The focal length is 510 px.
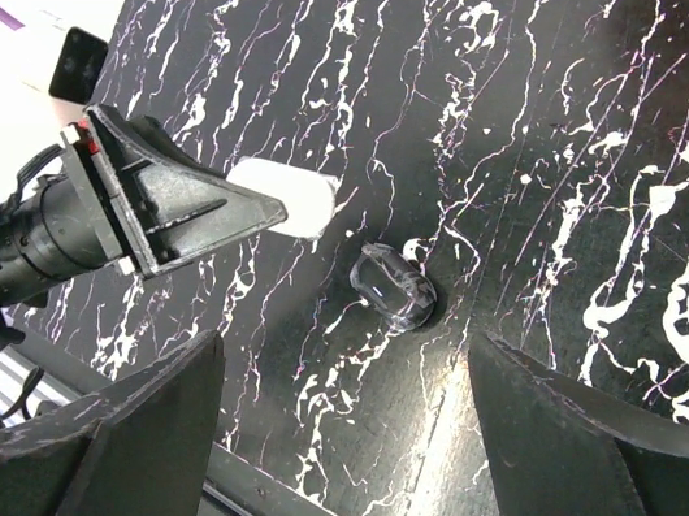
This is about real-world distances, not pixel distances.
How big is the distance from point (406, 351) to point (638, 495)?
0.958 ft

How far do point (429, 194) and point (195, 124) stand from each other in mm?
293

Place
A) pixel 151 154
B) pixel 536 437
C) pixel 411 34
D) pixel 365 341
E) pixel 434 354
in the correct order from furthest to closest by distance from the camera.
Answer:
pixel 411 34 → pixel 365 341 → pixel 434 354 → pixel 151 154 → pixel 536 437

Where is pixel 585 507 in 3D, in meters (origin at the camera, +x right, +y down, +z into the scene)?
(0.036, 0.038, 0.074)

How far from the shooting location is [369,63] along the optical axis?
437mm

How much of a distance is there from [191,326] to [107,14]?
0.50 meters

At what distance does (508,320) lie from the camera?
0.32 meters

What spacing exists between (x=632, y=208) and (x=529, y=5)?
6.82 inches

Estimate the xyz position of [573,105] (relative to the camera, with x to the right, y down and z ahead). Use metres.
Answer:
(0.150, -0.099, 0.334)

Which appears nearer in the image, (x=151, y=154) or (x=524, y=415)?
(x=524, y=415)

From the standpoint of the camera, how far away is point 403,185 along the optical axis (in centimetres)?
38.7

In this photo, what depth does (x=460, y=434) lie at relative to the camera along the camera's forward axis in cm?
31.5

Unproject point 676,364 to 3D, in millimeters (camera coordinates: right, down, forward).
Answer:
(177, 57, 266)

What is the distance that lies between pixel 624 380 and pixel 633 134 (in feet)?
0.49

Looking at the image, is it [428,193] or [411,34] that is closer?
[428,193]

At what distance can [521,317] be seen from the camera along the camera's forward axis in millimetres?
315

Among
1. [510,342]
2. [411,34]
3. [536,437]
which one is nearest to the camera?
[536,437]

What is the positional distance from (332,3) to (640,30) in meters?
0.27

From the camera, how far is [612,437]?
71 millimetres

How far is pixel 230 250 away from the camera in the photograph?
0.47m

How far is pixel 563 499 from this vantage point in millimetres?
82

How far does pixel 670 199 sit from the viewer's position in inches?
11.39

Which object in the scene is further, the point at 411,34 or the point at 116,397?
the point at 411,34
